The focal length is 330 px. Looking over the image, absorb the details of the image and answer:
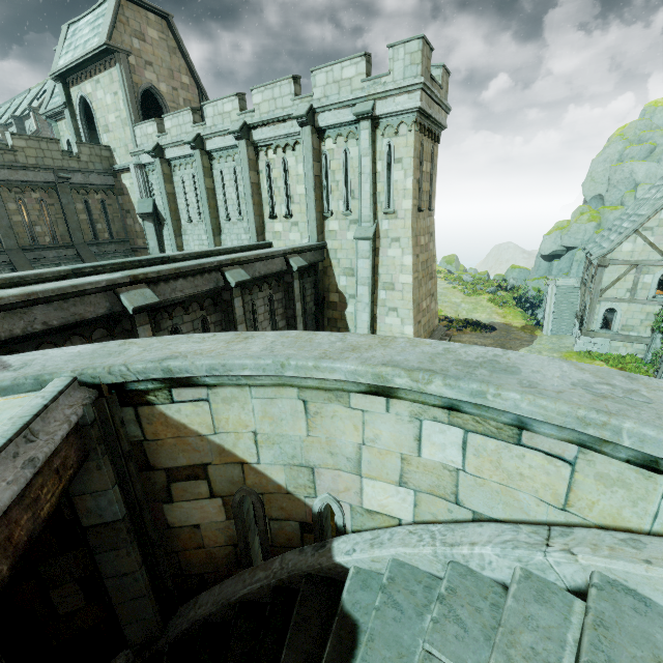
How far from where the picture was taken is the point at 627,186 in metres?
34.4

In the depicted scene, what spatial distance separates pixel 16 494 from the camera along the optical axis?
198 centimetres

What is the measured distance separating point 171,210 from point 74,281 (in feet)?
46.3

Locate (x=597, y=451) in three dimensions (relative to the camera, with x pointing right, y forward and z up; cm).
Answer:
(171, 213, -77)

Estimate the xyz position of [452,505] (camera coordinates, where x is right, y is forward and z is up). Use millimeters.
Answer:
(1099, 3020, -1581)

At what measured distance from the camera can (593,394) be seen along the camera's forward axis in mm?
2236

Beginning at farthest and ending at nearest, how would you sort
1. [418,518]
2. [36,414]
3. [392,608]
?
[418,518], [392,608], [36,414]

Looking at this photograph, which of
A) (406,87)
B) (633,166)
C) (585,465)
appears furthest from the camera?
(633,166)

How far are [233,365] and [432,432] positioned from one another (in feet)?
6.20

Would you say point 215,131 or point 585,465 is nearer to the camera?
point 585,465

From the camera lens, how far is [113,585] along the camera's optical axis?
3.45m

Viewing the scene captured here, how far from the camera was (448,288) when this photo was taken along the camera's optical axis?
151ft

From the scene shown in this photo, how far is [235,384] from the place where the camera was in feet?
10.6

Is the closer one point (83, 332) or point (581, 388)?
point (581, 388)

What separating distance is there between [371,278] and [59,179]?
18.9m

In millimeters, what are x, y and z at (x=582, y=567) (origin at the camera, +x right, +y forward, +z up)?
(1533, 2023, -1439)

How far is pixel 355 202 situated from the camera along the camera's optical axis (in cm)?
1408

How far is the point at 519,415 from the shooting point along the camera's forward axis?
93.6 inches

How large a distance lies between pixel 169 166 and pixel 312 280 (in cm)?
1166

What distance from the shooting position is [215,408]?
342 centimetres

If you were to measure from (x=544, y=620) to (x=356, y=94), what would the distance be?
14.8 m

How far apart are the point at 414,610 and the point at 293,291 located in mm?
11728

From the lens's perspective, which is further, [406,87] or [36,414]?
[406,87]
